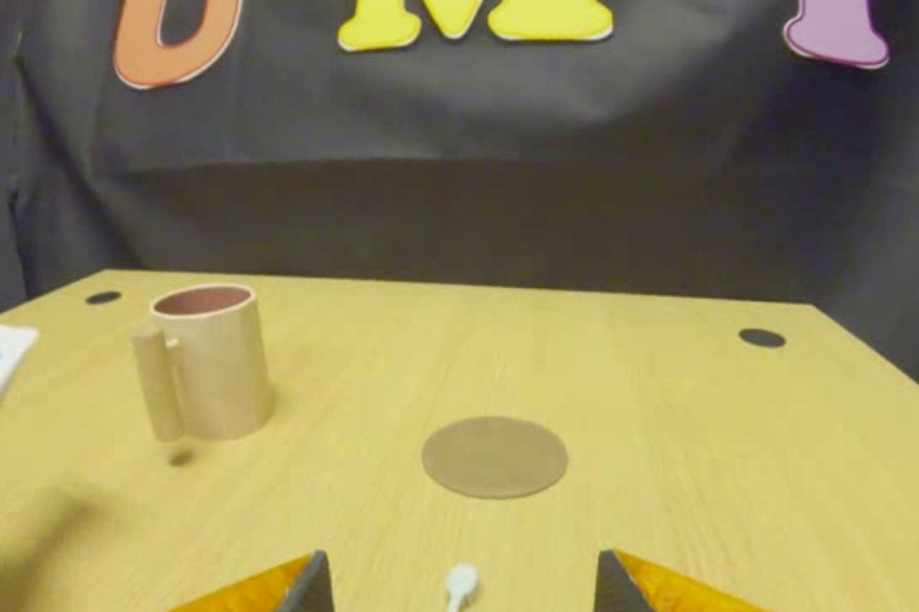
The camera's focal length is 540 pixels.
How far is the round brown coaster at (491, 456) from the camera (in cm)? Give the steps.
Real size ≈ 8.8 cm
Edges: (422, 457), (565, 457)
Apparent size = 565 - 422 = 143 px
Depth = focal length · real size / apparent size = 540 · 8.8 / 143 = 33.2 cm
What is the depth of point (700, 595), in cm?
11.0
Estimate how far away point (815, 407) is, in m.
0.37
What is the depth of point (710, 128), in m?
0.57
